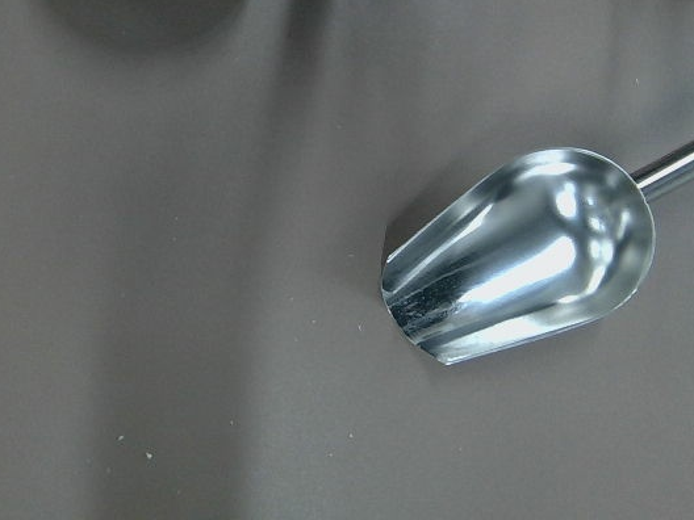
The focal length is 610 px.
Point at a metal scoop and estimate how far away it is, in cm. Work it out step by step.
Position in the image: (522, 259)
Opposite edges: (544, 150), (600, 316)
Apparent size = √((600 − 544)² + (316 − 150)²) = 175 px
True size ≈ 9.5 cm
Depth = focal length × true size ÷ apparent size = 610 × 9.5 ÷ 175 = 33.1 cm
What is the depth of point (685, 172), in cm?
31.7
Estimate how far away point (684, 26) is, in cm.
36.8
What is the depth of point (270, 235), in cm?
35.9
